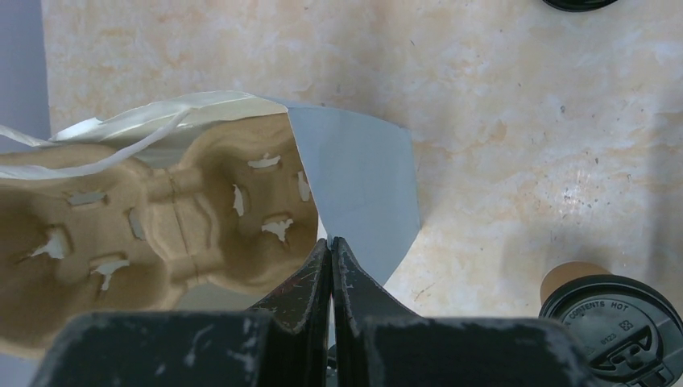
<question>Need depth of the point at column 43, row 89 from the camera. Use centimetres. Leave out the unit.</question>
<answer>56.3</answer>
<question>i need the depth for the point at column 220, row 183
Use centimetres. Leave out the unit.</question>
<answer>18.6</answer>
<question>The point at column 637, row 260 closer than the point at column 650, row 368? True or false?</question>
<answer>false</answer>
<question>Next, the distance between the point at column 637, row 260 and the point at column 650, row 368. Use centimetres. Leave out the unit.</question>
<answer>11.5</answer>
